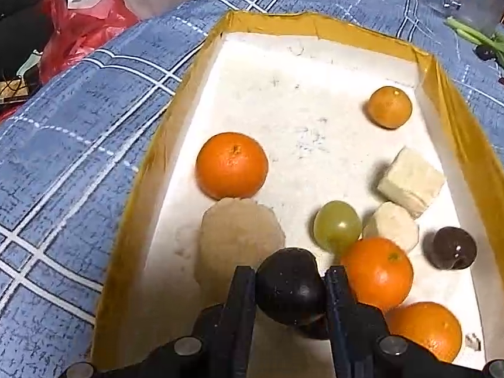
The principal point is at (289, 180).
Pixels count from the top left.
quick one: x, y, z of the green grape from the camera in cm? axes x right, y down, z forward. -> [2.2, 2.0, 17.2]
Identify the dark brown ball and give its position relative to the camera as x, y, z in cm, using the axes x right, y down, z forward. -> [9.0, 3.6, 18.2]
